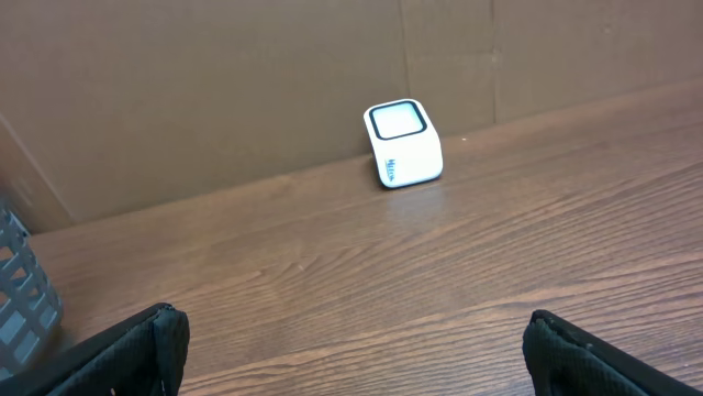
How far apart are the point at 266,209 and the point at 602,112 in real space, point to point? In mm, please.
~564 mm
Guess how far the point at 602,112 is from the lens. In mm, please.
~583 mm
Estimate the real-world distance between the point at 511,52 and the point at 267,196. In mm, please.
~461 mm
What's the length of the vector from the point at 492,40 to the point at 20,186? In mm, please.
~859 mm
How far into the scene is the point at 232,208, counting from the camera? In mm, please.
~552 mm
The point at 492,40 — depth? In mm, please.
~571 mm
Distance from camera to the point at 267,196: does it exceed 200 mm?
Yes
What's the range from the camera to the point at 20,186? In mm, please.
~636 mm
